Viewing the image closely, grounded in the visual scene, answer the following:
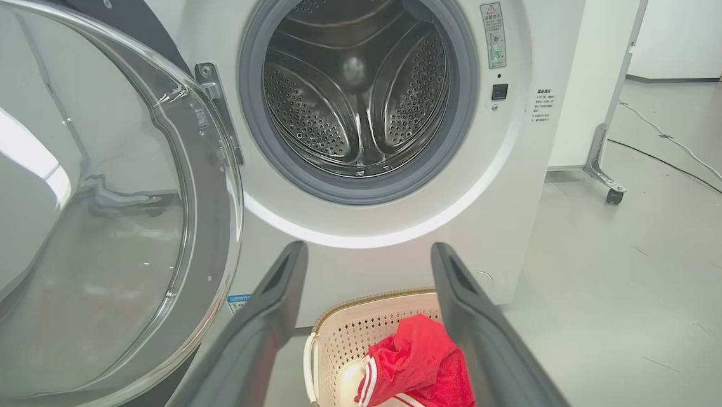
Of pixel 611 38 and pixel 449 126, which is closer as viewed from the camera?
pixel 449 126

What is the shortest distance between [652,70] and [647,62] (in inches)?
3.93

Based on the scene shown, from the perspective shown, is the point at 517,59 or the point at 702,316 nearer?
the point at 517,59

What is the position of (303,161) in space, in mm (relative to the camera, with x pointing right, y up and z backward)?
(-88, 63, -488)

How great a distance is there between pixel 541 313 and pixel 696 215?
29.24 inches

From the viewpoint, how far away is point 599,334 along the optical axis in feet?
1.919

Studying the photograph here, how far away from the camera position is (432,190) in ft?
1.632

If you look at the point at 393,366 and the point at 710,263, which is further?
the point at 710,263

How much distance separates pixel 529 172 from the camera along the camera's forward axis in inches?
18.44

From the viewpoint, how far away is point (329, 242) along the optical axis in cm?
52.1

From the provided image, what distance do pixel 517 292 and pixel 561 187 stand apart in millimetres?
614

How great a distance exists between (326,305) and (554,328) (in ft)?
1.497

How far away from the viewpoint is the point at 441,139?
458mm

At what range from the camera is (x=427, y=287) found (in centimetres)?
53.0

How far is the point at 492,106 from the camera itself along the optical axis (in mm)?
430

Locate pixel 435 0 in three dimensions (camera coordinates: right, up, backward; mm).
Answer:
(89, 240, -357)

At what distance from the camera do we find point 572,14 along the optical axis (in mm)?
358

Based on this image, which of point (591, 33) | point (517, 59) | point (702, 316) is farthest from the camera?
point (591, 33)

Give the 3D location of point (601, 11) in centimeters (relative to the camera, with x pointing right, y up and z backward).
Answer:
(68.7, 54.8, -82.4)

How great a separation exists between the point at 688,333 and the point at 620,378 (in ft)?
0.708

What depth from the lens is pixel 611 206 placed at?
38.31 inches

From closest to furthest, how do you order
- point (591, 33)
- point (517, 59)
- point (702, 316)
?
1. point (517, 59)
2. point (702, 316)
3. point (591, 33)

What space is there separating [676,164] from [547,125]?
134.0 centimetres
